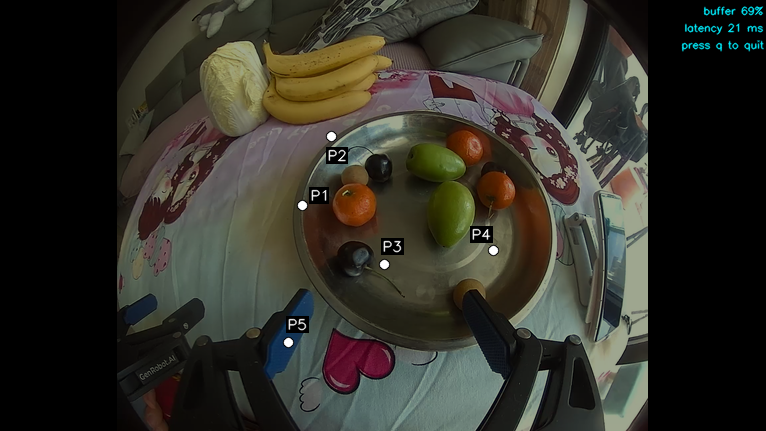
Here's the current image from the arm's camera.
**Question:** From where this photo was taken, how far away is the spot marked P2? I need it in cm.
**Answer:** 22.8

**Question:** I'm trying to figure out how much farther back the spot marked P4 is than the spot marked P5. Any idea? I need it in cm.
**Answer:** 9.4

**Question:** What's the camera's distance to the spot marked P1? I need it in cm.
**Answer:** 15.4

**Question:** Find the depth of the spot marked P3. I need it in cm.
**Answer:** 16.5

